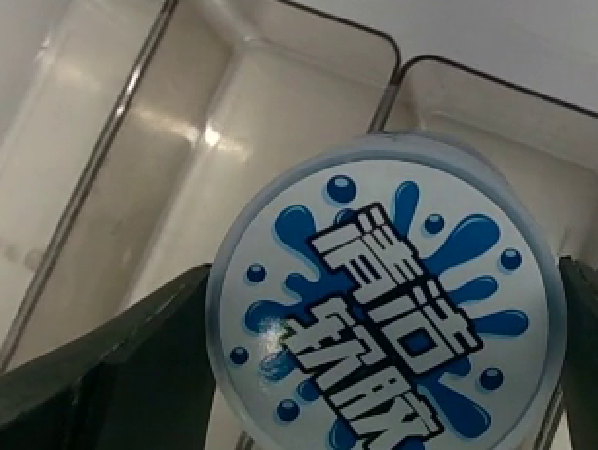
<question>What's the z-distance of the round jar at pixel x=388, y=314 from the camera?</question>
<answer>13.6 centimeters</answer>
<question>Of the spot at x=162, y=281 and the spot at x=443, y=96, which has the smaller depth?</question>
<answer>The spot at x=443, y=96</answer>
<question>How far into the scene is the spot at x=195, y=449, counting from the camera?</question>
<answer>13.1 centimeters</answer>
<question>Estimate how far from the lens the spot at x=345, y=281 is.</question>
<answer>13.7 centimeters</answer>
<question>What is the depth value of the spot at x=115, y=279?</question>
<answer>30.1 centimeters</answer>
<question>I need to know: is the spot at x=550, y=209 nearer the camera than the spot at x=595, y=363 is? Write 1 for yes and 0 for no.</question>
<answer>0</answer>
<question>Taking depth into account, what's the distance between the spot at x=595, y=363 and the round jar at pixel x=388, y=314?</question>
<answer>3.8 centimeters</answer>
